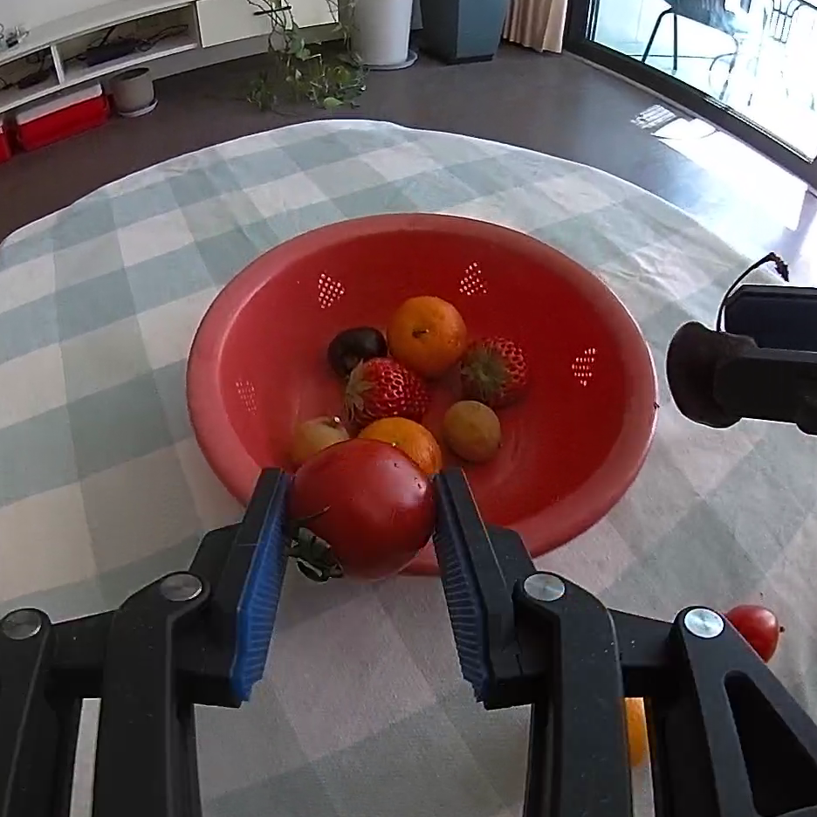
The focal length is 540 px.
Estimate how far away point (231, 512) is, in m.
0.227
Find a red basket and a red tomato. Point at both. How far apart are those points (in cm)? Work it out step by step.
Red basket: at (622, 348), depth: about 21.6 cm
Red tomato: at (365, 505), depth: about 10.2 cm
Offset across the image: about 11.8 cm
Depth offset = 21.6 - 10.2 = 11.4 cm
Distance = sqrt(offset across the image^2 + depth offset^2) = sqrt(11.8^2 + 11.4^2) = 16.4 cm
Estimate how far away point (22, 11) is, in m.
1.403
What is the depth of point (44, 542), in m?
0.209
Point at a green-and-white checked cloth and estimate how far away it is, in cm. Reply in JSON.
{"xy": [29, 401], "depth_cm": 26.8}
